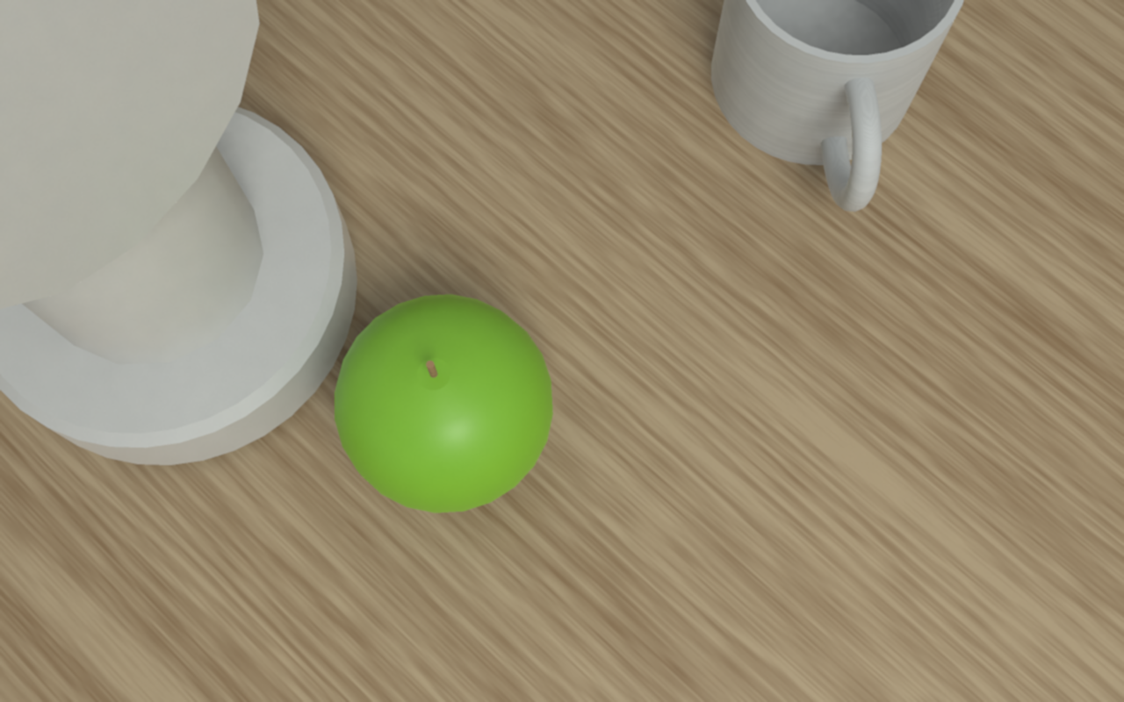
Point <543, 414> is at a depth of 15.8 inches.
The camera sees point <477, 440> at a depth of 15.1 inches.
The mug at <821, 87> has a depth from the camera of 16.7 inches.
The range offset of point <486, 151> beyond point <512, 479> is 3.3 inches.
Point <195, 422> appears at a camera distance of 16.2 inches.
